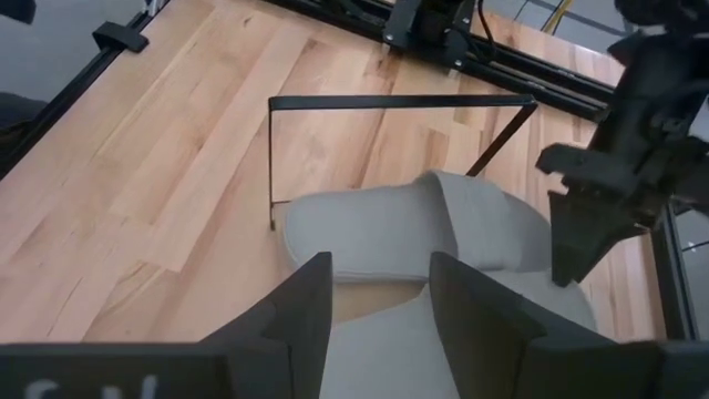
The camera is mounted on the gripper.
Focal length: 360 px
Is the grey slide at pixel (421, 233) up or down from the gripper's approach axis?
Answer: down
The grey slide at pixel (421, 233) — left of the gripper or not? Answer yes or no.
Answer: no
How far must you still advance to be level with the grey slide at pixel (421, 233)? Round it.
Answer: 8 in
